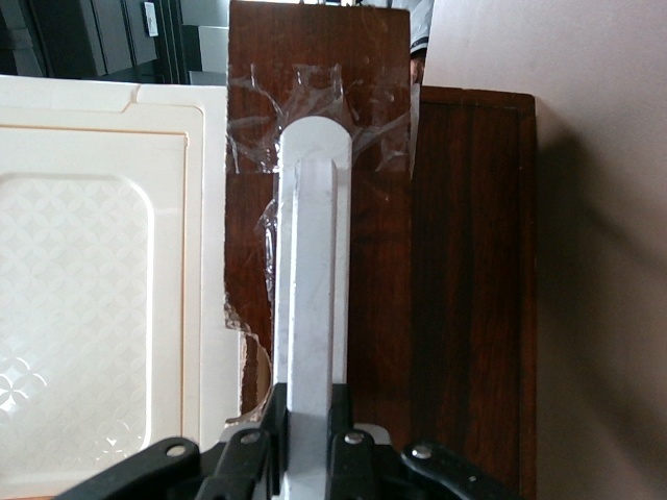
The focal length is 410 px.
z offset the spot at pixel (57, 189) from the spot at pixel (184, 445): 6 inches
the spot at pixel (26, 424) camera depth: 11 inches
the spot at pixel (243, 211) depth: 7 inches
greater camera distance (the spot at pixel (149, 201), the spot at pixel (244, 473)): the spot at pixel (149, 201)
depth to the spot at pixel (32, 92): 10 inches
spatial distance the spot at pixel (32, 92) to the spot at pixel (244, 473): 12 inches
